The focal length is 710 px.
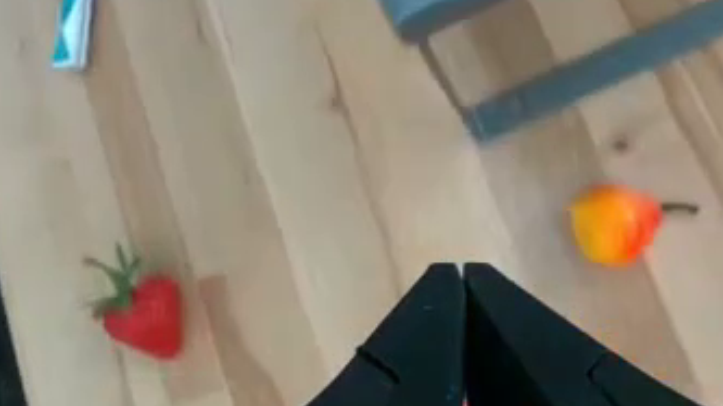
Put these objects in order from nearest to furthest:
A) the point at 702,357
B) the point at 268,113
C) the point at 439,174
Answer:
1. the point at 702,357
2. the point at 439,174
3. the point at 268,113

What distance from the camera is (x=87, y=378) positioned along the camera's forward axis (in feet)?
1.060

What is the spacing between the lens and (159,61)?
331 millimetres

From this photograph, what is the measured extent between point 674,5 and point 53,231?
0.946 ft

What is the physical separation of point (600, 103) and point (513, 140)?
37 mm

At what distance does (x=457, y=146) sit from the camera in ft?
0.941

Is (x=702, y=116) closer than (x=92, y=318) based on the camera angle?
Yes

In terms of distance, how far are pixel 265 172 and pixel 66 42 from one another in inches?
4.56

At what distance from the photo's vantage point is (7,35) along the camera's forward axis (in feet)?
1.174

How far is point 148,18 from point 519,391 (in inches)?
12.07

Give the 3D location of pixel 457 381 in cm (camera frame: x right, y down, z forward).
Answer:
(0.9, 1.7, 6.9)

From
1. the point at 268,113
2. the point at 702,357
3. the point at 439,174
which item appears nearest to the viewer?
the point at 702,357

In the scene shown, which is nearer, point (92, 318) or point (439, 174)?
point (439, 174)

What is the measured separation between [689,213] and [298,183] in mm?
157

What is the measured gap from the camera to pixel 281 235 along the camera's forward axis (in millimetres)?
304

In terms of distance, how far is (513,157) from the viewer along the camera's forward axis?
0.917 feet

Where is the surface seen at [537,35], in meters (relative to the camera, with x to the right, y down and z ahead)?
(0.072, -0.068, 0.283)

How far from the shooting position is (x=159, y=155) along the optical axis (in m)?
0.326

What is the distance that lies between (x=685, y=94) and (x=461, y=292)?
210mm

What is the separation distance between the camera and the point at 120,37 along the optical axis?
1.112 ft

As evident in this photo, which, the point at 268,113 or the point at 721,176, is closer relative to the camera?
the point at 721,176

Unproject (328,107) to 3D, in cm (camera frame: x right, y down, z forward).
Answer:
(-1.4, -4.1, 30.5)

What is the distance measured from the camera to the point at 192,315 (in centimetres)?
31.2
